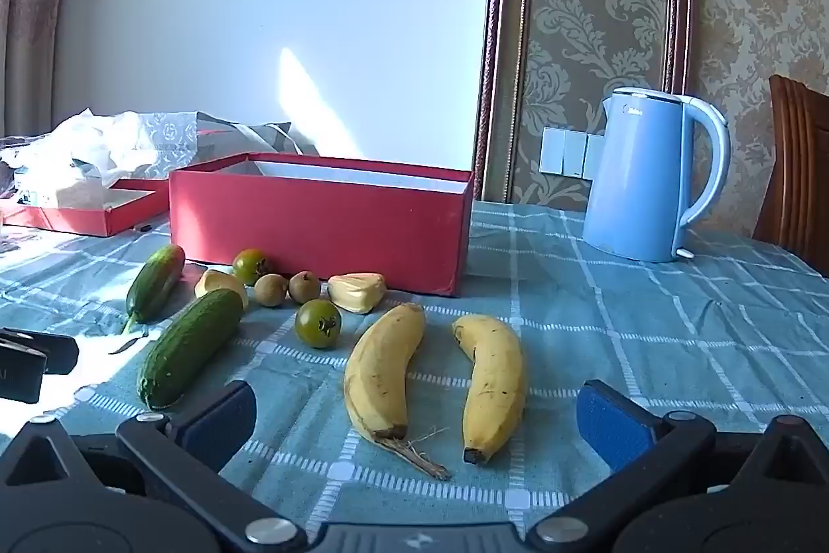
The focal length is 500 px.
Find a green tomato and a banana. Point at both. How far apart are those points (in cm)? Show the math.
Green tomato: at (317, 322), depth ≈ 34.4 cm
Banana: at (490, 344), depth ≈ 32.1 cm
Difference in the image plane ≈ 11.9 cm
Depth difference = 34.4 - 32.1 = 2.3 cm
Straight-line distance = √(difference in the image plane² + depth difference²) = √(11.9² + 2.3²) = 12.1 cm
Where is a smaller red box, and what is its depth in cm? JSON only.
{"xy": [321, 215], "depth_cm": 44.9}
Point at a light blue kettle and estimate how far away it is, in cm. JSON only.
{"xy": [638, 215], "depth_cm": 62.1}
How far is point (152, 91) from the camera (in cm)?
110.3
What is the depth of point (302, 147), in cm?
109.2
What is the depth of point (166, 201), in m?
0.658
